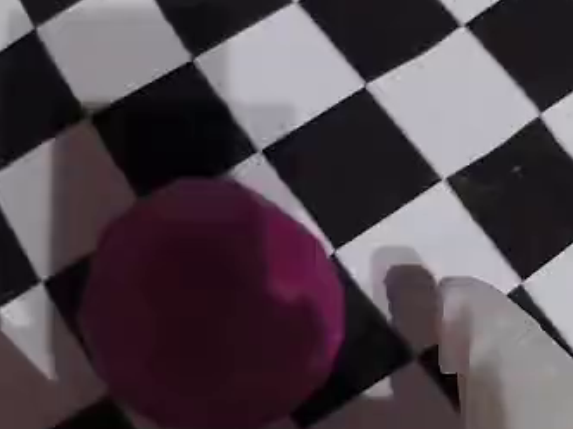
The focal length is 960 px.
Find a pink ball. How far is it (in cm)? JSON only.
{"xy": [211, 314], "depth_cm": 10.8}
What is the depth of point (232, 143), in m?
0.148
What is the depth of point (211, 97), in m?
0.151
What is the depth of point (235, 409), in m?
0.110
